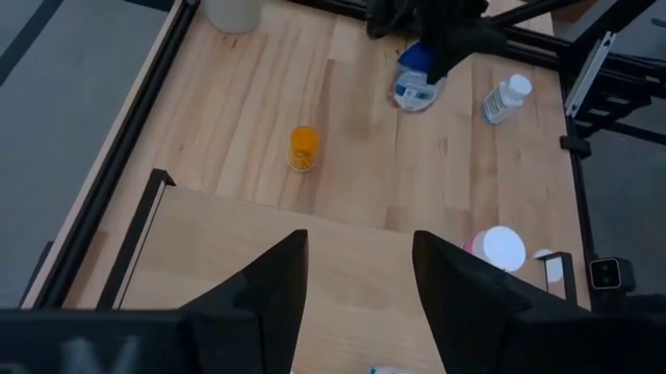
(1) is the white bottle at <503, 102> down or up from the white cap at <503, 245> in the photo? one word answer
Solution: up
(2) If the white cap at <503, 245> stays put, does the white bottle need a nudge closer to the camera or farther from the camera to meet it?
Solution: closer
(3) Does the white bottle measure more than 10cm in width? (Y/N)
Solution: N
